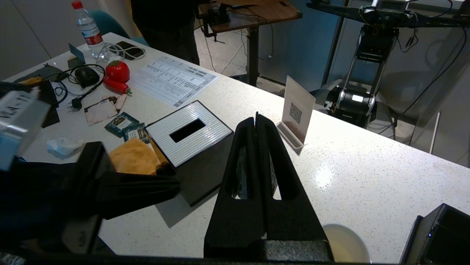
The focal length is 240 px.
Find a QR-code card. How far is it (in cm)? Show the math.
Pixel: (123, 122)
Edge pixels: (111, 132), (131, 116)
Size in the image = sqrt((131 - 111)^2 + (132 - 116)^2) = 26 px
Real size ≈ 7.4 cm
Depth = focal length * real size / size in the image = 240 * 7.4 / 26 = 68.3 cm
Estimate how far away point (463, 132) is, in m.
0.804
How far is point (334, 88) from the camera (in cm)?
166.8
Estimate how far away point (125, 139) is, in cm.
67.7
